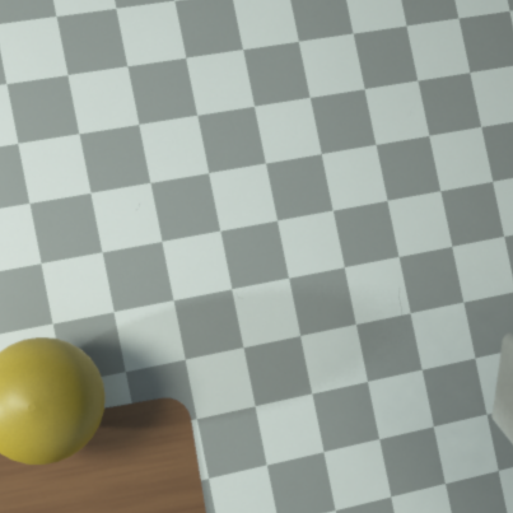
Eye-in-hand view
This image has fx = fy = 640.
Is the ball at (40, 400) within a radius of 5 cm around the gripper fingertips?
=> Nope.
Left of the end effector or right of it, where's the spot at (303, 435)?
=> right
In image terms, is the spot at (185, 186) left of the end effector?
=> Yep.
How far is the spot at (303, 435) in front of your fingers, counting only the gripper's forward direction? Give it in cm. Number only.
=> 12.9
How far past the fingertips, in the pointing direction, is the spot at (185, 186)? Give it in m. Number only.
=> 0.162
